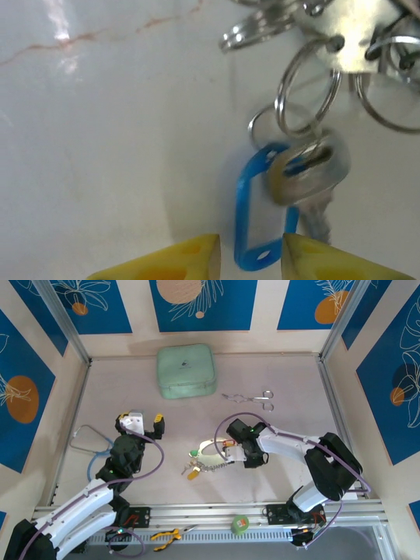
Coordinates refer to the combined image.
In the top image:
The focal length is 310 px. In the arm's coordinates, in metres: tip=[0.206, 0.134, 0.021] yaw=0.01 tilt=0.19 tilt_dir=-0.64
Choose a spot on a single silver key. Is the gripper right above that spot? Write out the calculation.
Single silver key: at (310, 174)
Spot straight below the gripper: (249, 236)
Error right in the picture ≈ 0.016 m
Error up in the picture ≈ 0.024 m
Picture right, in the arm's axes = (cos(yaw), sin(yaw)) = (cos(0.01), sin(0.01)) = (1.000, 0.010)
Picture up, in the arm's axes = (-sin(yaw), cos(yaw)) = (-0.010, 1.000)
Move = error right * picture right + error up * picture up = 0.016 * (1.000, 0.010) + 0.024 * (-0.010, 1.000) = (0.016, 0.024) m
New position = tip + move = (0.206, 0.134) + (0.016, 0.024) = (0.222, 0.158) m
Length of the move = sqrt(0.016^2 + 0.024^2) = 0.029 m
Lined up (within 0.02 m)? 0.029 >= 0.02, so no
